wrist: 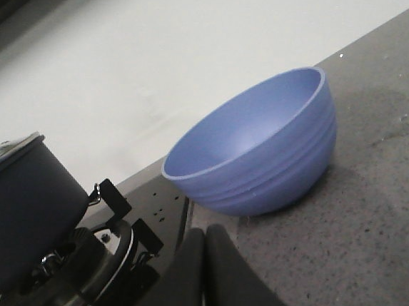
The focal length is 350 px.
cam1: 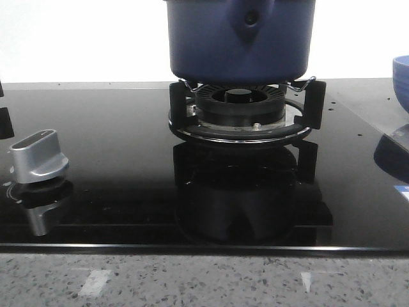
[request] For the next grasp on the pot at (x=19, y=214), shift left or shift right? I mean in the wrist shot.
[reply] Left.
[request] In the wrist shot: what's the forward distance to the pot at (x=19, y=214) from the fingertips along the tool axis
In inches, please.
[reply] 6.2 in.
